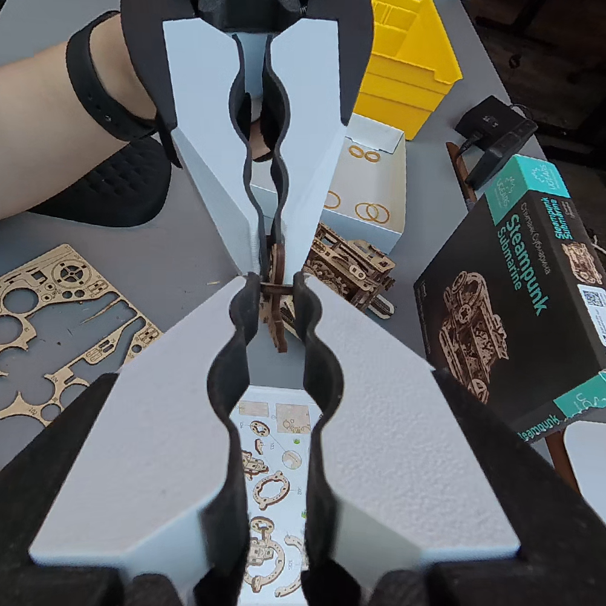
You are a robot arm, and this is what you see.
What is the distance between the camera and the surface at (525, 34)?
around 3.174 m
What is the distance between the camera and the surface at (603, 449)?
around 0.461 m
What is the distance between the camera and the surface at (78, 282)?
around 0.392 m
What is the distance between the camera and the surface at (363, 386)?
around 0.091 m
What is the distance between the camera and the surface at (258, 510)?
around 0.324 m
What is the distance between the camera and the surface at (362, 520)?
around 0.067 m
